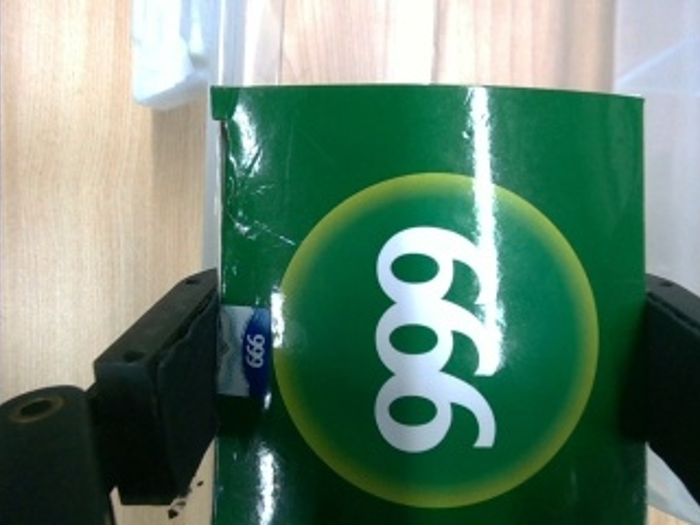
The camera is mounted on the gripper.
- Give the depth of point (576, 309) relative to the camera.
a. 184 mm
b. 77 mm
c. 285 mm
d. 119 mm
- b. 77 mm
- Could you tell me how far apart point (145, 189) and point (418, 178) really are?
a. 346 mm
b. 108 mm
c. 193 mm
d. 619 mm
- c. 193 mm
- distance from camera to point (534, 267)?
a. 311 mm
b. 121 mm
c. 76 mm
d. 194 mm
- c. 76 mm
